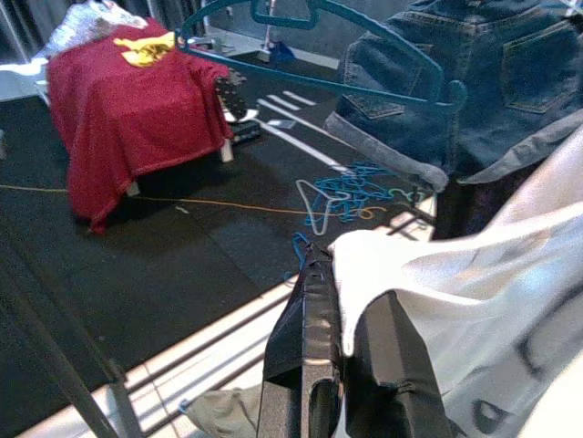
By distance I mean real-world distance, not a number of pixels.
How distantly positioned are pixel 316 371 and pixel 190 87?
1.48m

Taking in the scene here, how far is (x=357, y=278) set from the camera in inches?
2.90

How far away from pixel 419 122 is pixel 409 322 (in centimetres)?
54.1

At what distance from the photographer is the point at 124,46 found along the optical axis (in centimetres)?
149.8

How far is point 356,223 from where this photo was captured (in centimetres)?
140.4

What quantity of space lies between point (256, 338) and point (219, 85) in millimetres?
902

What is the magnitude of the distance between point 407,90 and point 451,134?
9.3 centimetres

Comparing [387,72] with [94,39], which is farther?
[94,39]

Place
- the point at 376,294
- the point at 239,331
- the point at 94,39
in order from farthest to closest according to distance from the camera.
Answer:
the point at 94,39 > the point at 239,331 > the point at 376,294

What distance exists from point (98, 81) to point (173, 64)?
0.28 m

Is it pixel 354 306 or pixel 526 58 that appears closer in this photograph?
pixel 354 306

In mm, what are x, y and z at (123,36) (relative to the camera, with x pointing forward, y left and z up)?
(1561, 725, 764)

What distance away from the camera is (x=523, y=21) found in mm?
477

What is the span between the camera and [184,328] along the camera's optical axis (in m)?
1.04

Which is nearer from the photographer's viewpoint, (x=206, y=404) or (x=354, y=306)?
(x=354, y=306)

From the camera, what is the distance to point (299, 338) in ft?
0.23

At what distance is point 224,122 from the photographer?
1.45 metres

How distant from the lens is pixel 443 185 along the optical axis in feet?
2.02

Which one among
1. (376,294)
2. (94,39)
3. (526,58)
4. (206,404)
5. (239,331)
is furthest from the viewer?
(94,39)

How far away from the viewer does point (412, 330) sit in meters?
0.07

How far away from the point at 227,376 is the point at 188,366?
0.358 feet

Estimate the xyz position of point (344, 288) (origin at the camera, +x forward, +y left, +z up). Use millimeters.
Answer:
(73, -10, -14)

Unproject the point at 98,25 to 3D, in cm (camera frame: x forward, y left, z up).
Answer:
(161.0, 85.5, 83.5)
